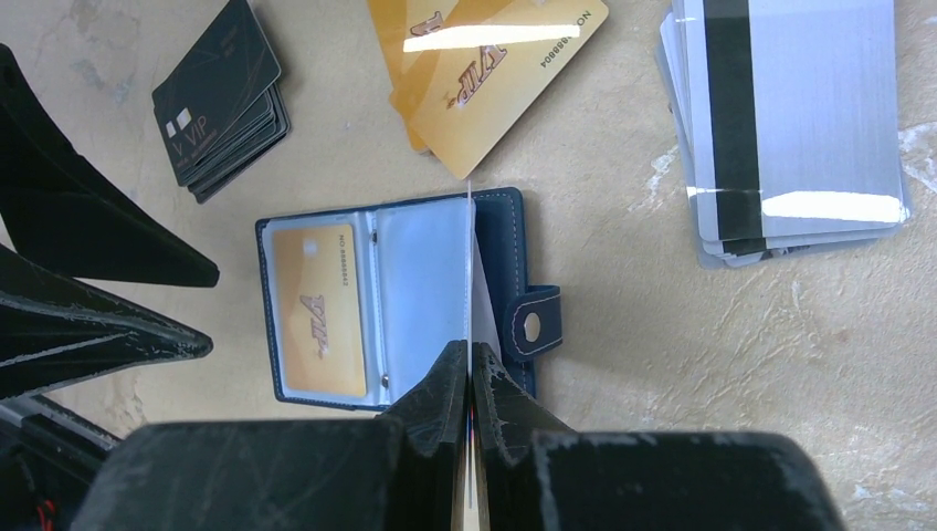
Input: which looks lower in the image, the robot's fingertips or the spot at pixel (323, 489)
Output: the spot at pixel (323, 489)
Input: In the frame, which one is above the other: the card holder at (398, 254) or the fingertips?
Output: the card holder at (398, 254)
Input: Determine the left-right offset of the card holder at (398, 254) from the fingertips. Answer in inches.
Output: left 1.4 inches
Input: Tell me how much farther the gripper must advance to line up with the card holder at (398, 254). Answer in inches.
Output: approx. 3.0 inches
